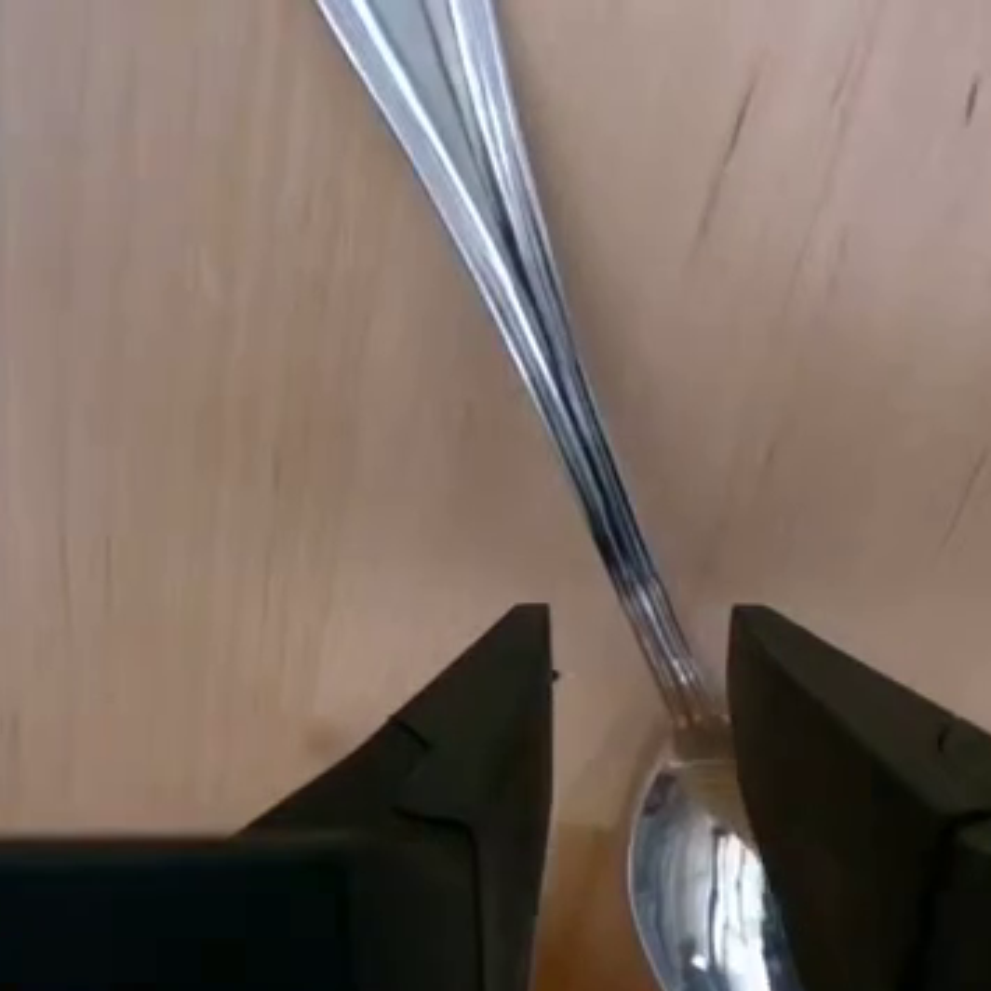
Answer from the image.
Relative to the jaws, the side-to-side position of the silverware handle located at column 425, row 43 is 1.0 in left.
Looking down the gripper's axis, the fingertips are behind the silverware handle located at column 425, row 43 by 0.7 in.
